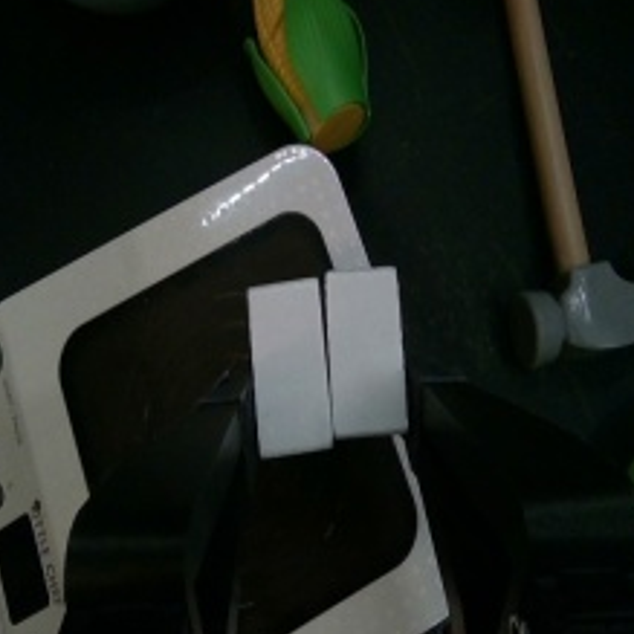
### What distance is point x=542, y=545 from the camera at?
It's 7.2 centimeters away.

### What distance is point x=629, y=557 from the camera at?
It's 7.3 centimeters away.

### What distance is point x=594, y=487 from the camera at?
It's 7.5 centimeters away.

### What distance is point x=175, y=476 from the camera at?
It's 8.1 centimeters away.

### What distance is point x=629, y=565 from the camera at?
It's 7.3 centimeters away.

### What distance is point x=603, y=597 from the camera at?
It's 7.1 centimeters away.

